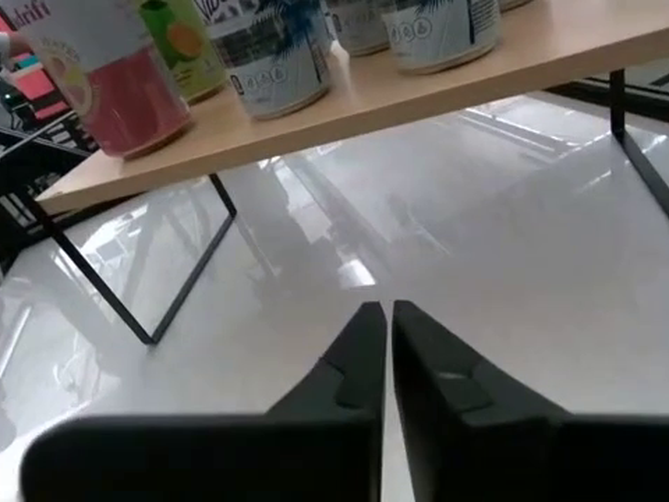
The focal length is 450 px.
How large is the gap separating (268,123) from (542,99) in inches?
14.16

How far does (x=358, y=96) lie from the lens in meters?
0.238

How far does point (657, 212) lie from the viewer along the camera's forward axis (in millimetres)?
302

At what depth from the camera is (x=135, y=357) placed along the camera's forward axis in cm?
38.5

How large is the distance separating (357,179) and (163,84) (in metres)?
0.249

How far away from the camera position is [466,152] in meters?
0.458

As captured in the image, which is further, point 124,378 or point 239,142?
point 124,378

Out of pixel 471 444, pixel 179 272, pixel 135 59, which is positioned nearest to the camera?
pixel 471 444

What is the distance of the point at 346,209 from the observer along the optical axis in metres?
0.455

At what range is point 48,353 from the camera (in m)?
0.439

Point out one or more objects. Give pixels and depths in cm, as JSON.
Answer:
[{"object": "shelf", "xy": [487, 75], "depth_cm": 19.9}]

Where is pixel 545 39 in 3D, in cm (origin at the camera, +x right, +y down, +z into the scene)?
(9.9, -9.9, 20.9)

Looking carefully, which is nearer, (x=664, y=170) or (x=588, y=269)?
(x=588, y=269)

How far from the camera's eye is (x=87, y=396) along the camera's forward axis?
1.204ft

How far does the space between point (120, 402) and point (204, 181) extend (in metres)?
0.382

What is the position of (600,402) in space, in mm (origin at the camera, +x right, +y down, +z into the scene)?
(130, 74, 217)

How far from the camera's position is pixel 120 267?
1.767ft

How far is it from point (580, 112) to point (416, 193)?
0.184 metres
